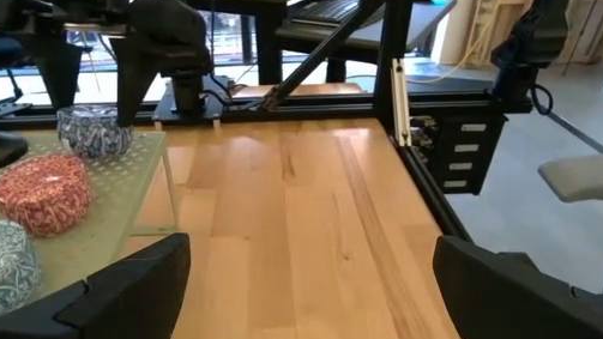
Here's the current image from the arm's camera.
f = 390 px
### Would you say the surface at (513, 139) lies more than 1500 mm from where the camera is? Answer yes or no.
yes

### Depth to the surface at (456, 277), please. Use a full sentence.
The estimated depth of the surface at (456, 277) from the camera is 97 mm.

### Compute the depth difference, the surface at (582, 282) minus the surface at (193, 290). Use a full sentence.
With the surface at (193, 290) set to zero depth, the surface at (582, 282) sits at 1154 mm.

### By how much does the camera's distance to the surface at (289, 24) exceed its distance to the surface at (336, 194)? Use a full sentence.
The difference in camera distance, the surface at (289, 24) minus the surface at (336, 194), is 519 mm.

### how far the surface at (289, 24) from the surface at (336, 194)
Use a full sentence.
The distance separating the surface at (289, 24) and the surface at (336, 194) is roughly 681 mm.

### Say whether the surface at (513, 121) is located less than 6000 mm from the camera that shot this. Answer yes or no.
yes

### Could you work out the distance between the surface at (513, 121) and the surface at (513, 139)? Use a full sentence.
In the real scene, the surface at (513, 121) and the surface at (513, 139) are separated by 289 mm, point to point.

